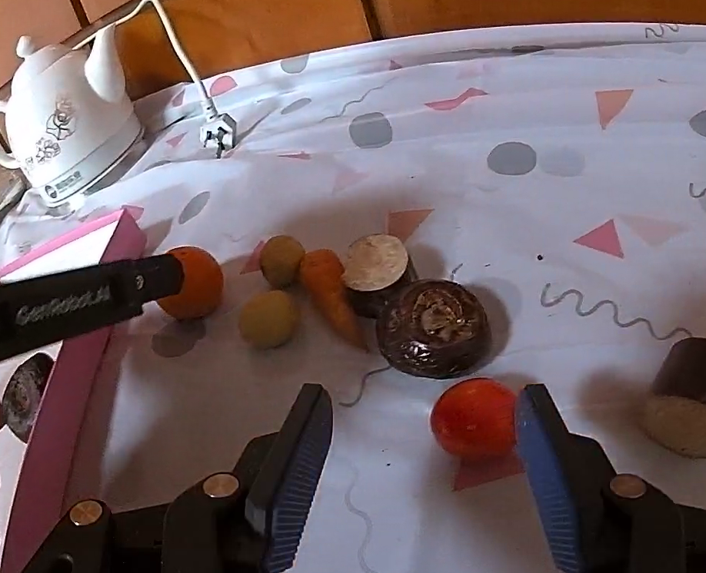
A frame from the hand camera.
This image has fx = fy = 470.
(1) point column 525, row 226 further than 10 centimetres from cam
Reply YES or NO.
Solution: YES
(2) Now determine: point column 124, row 303 or point column 627, row 165, which is farther from the camera?
Solution: point column 627, row 165
(3) Point column 542, row 570 and point column 627, row 165: distance? Report lengths in centimeters.
Solution: 22.1
(4) Which is the far one, point column 154, row 415 or point column 228, row 282?
Solution: point column 228, row 282
(5) Please identify which of point column 542, row 570 and point column 622, row 385 is nearest the camera.
Solution: point column 542, row 570
